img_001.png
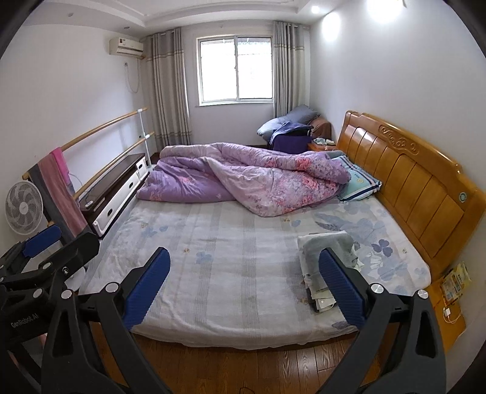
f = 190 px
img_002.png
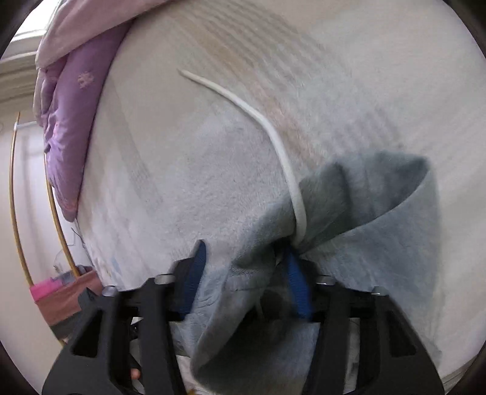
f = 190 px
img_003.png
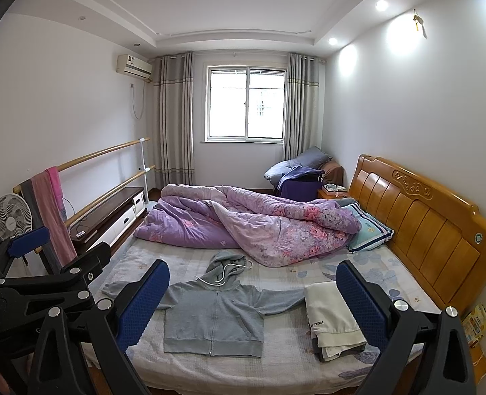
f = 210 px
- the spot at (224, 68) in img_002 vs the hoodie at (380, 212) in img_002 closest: The hoodie at (380, 212) in img_002.
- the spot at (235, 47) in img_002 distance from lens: 12.1 centimetres.
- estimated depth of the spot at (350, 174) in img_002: 10.3 centimetres.
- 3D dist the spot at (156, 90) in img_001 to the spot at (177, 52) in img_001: 87.8 centimetres.
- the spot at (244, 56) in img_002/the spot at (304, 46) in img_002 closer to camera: The spot at (304, 46) in img_002.
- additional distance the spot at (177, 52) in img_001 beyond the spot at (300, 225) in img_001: 156.7 centimetres.
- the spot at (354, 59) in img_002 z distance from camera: 8.5 centimetres.
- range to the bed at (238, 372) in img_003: 56.0 centimetres.
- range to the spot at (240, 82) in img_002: 12.8 centimetres.
